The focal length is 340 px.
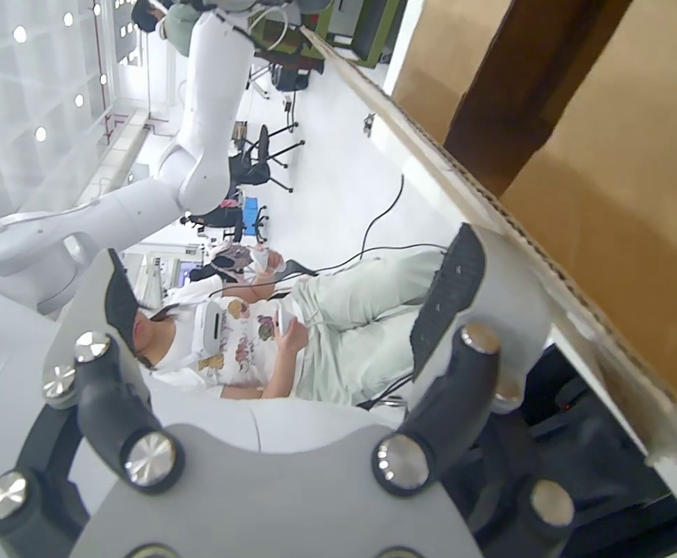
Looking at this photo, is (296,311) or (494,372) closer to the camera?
(494,372)

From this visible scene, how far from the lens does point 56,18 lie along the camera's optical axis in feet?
11.807

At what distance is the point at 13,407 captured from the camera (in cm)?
23.4

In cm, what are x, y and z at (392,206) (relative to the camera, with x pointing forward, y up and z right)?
(167.7, 36.6, 25.9)

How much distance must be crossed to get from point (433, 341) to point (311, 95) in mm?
3488

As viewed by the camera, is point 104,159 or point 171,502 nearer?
point 171,502

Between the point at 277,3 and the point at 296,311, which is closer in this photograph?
the point at 277,3

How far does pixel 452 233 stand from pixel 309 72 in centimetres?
276.3

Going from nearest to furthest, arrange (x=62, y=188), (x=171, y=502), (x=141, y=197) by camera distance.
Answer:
(x=171, y=502) → (x=141, y=197) → (x=62, y=188)

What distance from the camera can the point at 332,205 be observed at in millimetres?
2421

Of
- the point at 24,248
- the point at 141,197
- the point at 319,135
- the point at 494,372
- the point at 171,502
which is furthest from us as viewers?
the point at 319,135

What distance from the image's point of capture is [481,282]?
3.48 inches

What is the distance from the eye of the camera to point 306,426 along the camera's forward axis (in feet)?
1.327

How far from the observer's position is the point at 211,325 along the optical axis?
893 mm

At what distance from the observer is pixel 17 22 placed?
3.061 m

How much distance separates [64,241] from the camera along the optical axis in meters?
0.414

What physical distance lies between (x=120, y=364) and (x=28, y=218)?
1.598 ft

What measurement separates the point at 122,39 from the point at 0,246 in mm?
6701

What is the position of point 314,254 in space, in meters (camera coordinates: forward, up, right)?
(2.751, 0.207, -0.214)

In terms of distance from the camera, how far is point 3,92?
3.179 m

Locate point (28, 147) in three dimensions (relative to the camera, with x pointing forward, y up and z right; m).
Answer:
(3.735, 1.785, -4.326)

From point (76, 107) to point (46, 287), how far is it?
20.475 ft

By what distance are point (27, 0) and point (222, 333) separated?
5.696m
